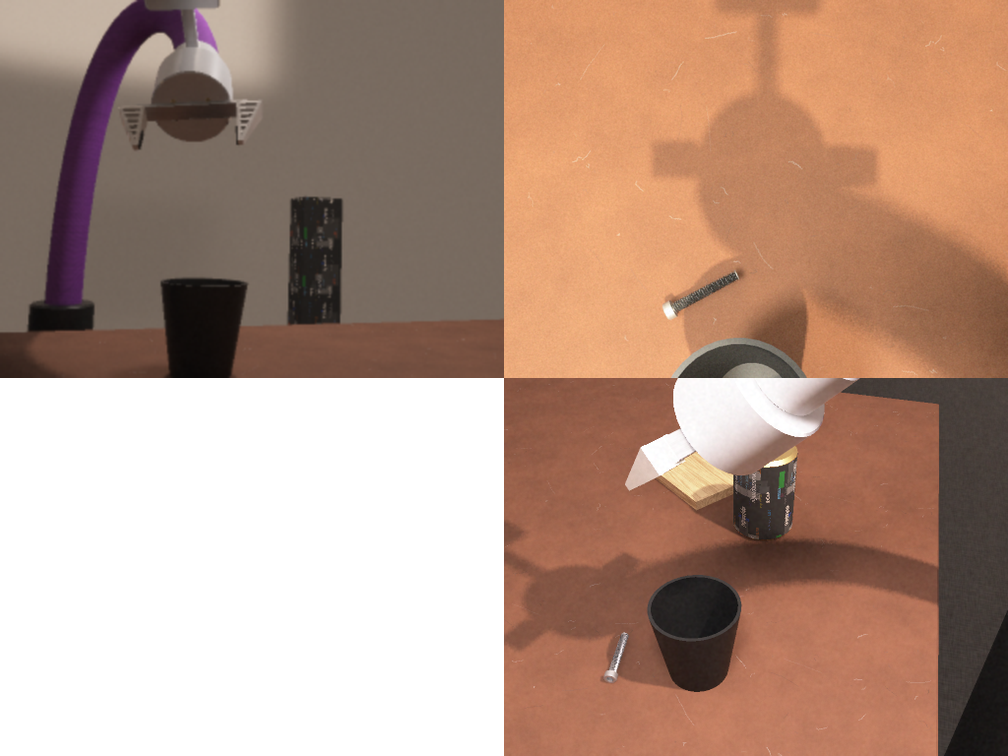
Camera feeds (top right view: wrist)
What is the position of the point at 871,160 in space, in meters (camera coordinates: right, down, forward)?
(0.086, -0.021, 0.355)

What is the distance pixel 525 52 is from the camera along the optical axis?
41.0cm

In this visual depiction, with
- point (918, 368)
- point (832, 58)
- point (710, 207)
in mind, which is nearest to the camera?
point (918, 368)

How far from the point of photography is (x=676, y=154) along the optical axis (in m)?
0.37

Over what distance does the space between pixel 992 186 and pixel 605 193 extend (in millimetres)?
285

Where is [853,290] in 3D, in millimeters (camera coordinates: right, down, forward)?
(67, 70, 327)

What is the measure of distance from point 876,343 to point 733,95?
21.4 centimetres

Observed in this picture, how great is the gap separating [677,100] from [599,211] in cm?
10.8

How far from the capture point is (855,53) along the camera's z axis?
383 millimetres

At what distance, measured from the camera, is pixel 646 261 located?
344 mm

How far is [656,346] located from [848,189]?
17.6 cm

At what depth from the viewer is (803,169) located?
357 millimetres

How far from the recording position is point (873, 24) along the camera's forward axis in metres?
0.39

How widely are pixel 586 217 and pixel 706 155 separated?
102mm

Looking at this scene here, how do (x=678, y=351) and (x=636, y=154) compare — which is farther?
(x=636, y=154)

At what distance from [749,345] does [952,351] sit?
14.8 cm

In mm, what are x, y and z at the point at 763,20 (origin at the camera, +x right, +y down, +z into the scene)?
(6, -142, 400)

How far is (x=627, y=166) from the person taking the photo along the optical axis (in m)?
0.37

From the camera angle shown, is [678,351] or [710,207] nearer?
[678,351]

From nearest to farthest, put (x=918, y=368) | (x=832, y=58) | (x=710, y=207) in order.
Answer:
(x=918, y=368) → (x=710, y=207) → (x=832, y=58)

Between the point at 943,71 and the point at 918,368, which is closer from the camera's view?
the point at 918,368

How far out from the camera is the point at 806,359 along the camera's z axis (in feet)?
1.03

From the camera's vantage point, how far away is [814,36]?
1.284 ft
